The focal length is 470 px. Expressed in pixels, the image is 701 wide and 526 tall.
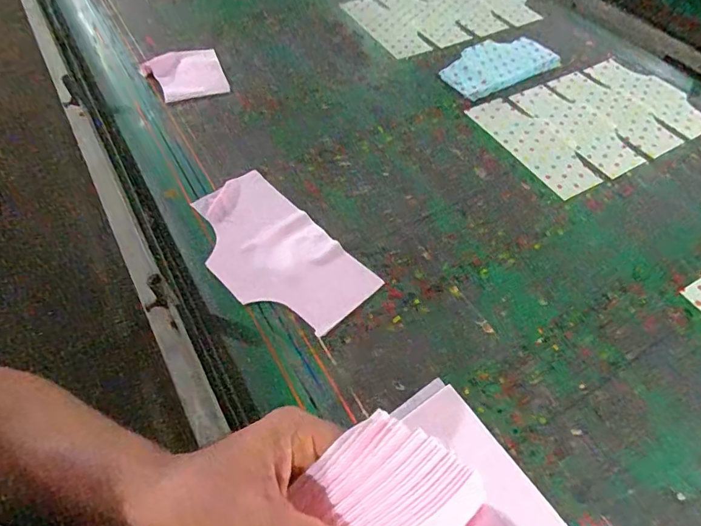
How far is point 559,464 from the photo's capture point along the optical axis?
549 millimetres

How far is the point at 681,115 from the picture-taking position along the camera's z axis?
39.24 inches

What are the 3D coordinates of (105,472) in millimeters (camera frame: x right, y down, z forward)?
(-150, 128, 298)

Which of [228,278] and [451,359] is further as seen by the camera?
[228,278]

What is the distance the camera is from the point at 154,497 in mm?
275

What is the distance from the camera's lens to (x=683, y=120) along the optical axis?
98.6cm

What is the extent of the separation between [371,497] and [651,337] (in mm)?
572

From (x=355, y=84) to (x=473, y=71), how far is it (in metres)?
0.27

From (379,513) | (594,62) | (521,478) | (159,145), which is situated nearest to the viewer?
(379,513)

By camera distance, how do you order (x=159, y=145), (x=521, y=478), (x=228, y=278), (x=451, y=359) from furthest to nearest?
(x=159, y=145) → (x=228, y=278) → (x=451, y=359) → (x=521, y=478)

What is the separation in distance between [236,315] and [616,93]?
3.148ft

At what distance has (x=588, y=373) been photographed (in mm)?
618

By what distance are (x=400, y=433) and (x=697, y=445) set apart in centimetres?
51.6

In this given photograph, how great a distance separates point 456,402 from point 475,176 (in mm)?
436

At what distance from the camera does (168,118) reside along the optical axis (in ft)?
3.10

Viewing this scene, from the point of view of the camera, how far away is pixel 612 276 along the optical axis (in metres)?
0.71

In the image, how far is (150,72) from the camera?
3.361 feet

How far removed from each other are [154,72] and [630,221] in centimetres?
100.8

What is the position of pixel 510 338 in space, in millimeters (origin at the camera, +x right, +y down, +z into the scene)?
(225, 105, 647)

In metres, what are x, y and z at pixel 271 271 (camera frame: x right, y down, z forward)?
(-0.115, 0.012, 0.691)

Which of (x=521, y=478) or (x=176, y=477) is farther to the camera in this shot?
(x=521, y=478)

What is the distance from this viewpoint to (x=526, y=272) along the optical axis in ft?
2.32

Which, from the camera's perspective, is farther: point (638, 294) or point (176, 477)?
point (638, 294)
